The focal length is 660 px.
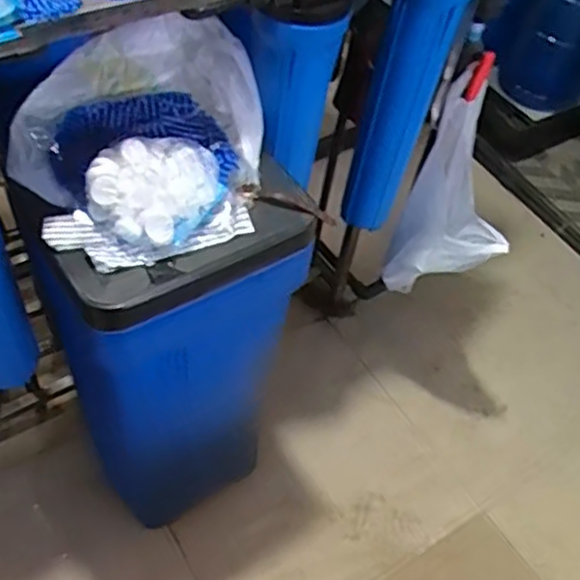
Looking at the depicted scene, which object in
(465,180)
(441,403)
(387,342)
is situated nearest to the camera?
(465,180)

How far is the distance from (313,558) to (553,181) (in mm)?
1459

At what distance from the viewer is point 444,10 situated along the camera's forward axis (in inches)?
37.79

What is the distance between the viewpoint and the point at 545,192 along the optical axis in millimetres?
2140

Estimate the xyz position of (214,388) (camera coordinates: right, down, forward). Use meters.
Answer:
(-0.122, 0.160, 1.065)

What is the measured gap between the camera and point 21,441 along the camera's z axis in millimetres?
1447

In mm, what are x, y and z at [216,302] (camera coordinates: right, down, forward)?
(-93, 16, 832)

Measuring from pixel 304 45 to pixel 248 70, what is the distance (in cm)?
8.7

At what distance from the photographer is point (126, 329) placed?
2.546ft

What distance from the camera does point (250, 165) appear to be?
0.859 metres

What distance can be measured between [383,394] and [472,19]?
0.884m

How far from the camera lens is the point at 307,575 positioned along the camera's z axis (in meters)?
1.345

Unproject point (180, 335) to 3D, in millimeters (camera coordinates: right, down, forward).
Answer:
(-144, 60, 864)

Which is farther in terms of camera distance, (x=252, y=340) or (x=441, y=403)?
(x=441, y=403)

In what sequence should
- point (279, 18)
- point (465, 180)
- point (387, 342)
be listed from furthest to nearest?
point (387, 342) → point (465, 180) → point (279, 18)

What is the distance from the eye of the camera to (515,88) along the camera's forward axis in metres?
2.163

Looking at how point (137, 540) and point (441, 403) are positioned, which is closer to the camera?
point (137, 540)

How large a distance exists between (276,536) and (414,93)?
0.956m

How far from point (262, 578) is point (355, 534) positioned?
8.34 inches

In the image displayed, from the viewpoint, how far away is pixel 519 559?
1.390 m

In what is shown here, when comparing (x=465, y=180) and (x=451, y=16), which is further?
(x=465, y=180)

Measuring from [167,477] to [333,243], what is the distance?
68.1 centimetres

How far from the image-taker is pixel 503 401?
163.3cm
